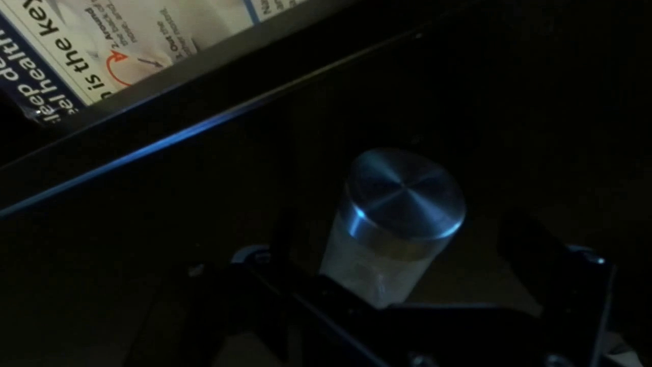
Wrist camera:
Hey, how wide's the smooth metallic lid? 0.044 m.
